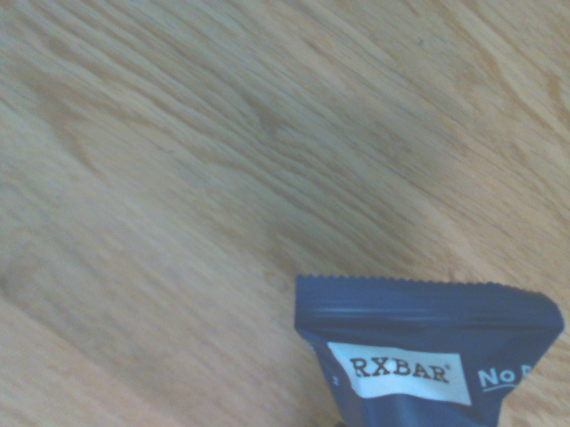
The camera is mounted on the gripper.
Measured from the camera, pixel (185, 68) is 173 millimeters away.
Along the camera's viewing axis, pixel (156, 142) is 174 millimeters out.
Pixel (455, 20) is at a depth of 177 millimeters.
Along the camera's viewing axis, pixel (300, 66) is 175 millimeters out.
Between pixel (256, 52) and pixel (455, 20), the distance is 65 millimeters.
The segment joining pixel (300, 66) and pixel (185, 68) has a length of 37 millimeters.
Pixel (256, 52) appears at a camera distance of 173 millimeters.
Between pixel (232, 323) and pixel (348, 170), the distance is 65 millimeters.
